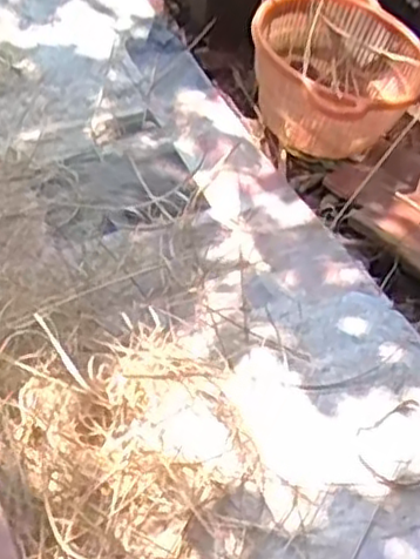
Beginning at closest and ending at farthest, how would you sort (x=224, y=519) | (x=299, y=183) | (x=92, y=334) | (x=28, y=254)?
1. (x=224, y=519)
2. (x=92, y=334)
3. (x=28, y=254)
4. (x=299, y=183)

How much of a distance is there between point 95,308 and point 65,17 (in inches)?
23.77

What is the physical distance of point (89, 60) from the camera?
4.024ft

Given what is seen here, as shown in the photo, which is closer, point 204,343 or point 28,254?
point 204,343

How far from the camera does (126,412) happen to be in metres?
0.767

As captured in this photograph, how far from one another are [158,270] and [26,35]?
0.527 meters

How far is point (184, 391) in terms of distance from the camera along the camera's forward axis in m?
0.809

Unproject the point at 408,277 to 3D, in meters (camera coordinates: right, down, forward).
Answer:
(0.236, -0.002, 0.928)

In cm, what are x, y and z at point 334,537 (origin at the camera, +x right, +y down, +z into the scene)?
(11.1, 23.0, 69.2)

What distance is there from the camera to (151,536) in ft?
2.289

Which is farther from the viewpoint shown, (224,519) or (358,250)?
(358,250)

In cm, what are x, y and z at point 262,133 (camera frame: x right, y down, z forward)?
(7.6, -21.2, 116.4)

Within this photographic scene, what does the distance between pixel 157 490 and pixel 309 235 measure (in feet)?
1.356

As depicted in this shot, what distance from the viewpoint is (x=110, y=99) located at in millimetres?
1171

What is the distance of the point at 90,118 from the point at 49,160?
111 mm

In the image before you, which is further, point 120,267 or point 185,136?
point 185,136

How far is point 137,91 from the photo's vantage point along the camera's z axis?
1191 millimetres

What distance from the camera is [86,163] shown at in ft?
3.490

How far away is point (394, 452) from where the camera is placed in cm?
74.7

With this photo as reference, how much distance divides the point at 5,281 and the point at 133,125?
0.322 meters

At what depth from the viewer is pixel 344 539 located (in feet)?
2.260

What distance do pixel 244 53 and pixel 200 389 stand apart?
0.611m

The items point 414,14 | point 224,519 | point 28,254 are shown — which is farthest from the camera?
point 414,14
